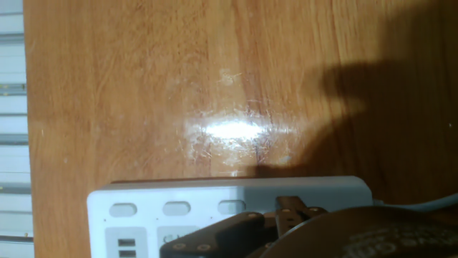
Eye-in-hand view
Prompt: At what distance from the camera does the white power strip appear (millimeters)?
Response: About 248 mm.

